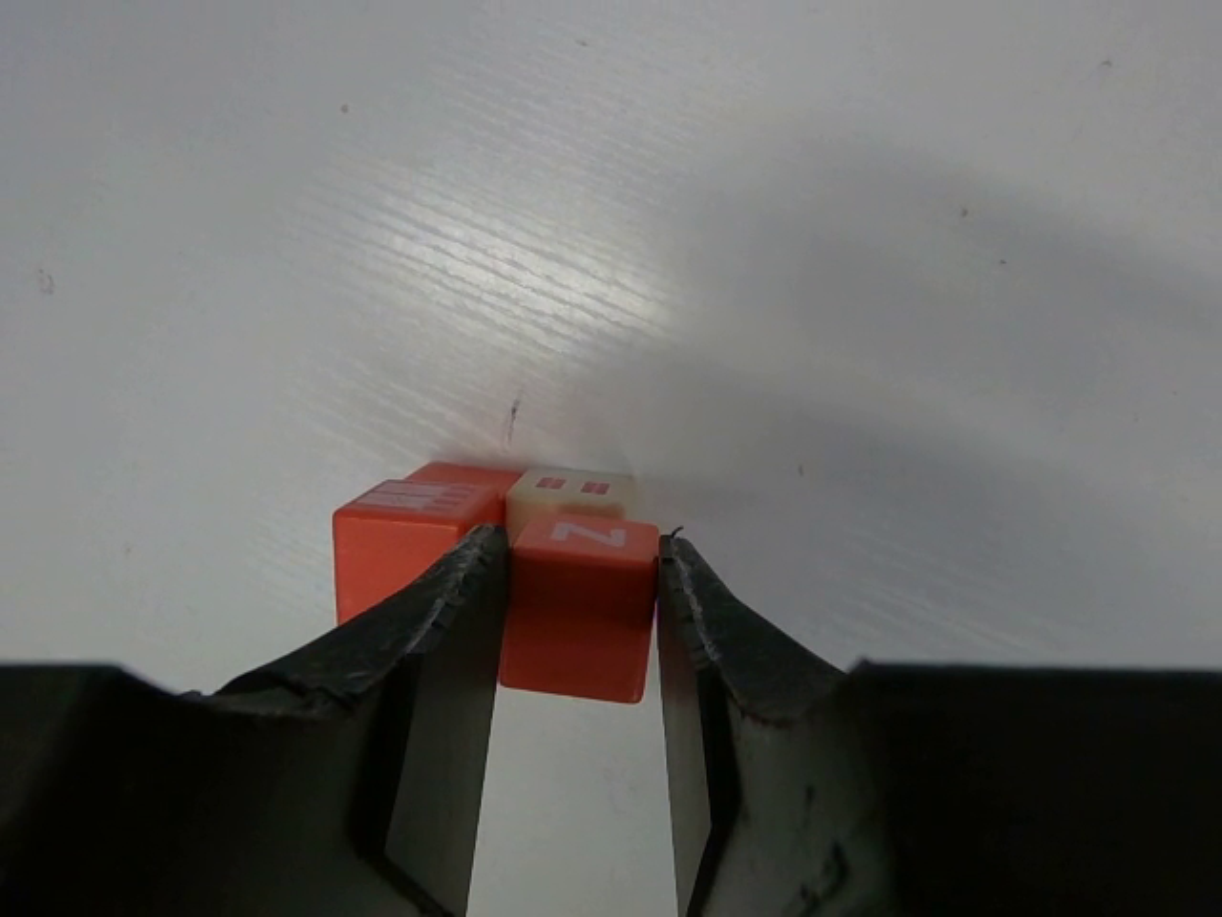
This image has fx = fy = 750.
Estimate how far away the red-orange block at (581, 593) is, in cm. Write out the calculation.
Real span ≈ 3.7 cm
Edges: (571, 695), (589, 516)
Apparent span = sqrt((589 - 571)^2 + (695 - 516)^2) = 180 px
Depth = focal length * real span / apparent span = 750 * 3.7 / 180 = 15.4 cm
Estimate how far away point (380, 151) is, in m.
0.199
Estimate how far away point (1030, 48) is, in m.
0.178
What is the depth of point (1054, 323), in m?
0.191
